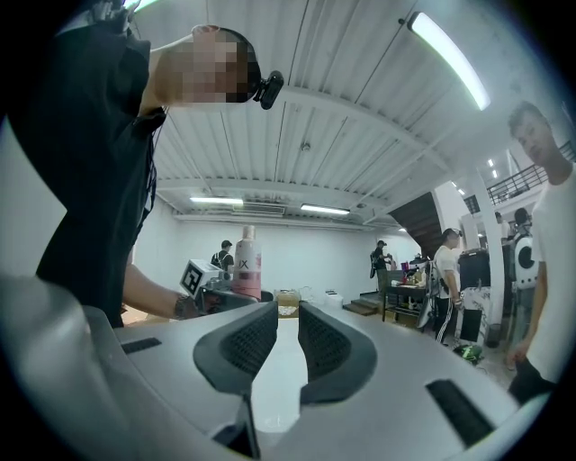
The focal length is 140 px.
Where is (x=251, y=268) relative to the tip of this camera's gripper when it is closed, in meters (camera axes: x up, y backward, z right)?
(-0.023, -0.153, -0.067)

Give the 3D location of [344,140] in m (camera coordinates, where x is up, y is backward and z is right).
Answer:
(1.236, -1.591, 0.763)

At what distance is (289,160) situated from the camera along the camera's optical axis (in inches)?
79.69

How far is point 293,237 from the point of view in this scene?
3.999 m

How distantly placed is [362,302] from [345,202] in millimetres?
3006

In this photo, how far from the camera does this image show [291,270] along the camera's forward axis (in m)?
3.764

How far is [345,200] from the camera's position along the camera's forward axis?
2.806m

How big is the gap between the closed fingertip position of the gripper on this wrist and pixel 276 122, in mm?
1861

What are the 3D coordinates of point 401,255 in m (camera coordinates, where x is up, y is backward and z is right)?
(-1.019, -4.611, 4.677)

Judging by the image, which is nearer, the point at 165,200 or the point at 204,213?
the point at 165,200

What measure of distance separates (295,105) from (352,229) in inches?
155.92

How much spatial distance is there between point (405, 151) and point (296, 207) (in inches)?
102.13

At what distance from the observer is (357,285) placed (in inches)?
157.83

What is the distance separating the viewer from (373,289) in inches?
160.75

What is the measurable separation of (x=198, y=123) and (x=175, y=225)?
3.174 m

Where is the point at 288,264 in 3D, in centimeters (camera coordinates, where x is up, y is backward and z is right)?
(-95.8, -379.0, -1.0)

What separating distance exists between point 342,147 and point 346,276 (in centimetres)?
368.1

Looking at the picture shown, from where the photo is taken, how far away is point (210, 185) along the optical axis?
2337 millimetres

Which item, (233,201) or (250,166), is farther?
(233,201)

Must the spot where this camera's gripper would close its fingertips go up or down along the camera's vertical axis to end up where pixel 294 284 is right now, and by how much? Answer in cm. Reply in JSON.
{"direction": "down", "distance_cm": 146.2}

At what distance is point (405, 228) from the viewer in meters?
3.216

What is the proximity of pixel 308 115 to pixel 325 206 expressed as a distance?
1.879 meters

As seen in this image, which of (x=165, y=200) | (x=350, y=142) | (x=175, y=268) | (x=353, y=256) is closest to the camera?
(x=350, y=142)

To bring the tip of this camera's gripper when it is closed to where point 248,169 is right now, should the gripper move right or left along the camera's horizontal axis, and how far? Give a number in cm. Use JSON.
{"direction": "left", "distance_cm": 69.2}

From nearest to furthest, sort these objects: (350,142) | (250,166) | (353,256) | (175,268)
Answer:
(350,142)
(250,166)
(175,268)
(353,256)

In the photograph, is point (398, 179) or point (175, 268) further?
point (175, 268)

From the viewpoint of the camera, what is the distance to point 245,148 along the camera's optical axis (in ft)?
5.719
